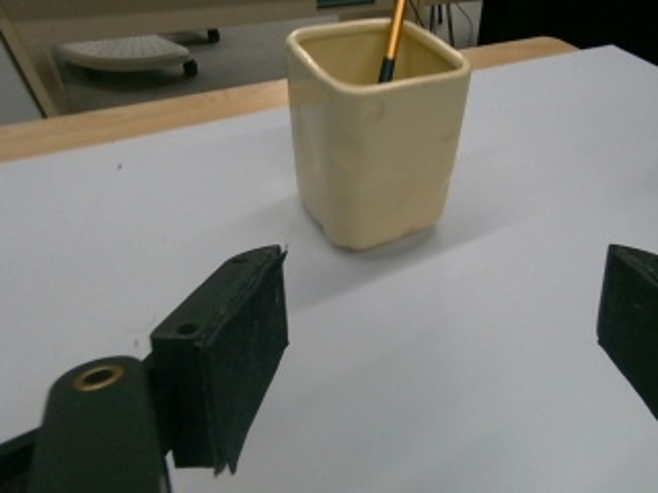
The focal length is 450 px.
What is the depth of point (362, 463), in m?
0.192
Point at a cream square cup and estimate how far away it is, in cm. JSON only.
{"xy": [373, 130], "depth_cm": 21.4}
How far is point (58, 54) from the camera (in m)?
1.585
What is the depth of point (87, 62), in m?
1.560
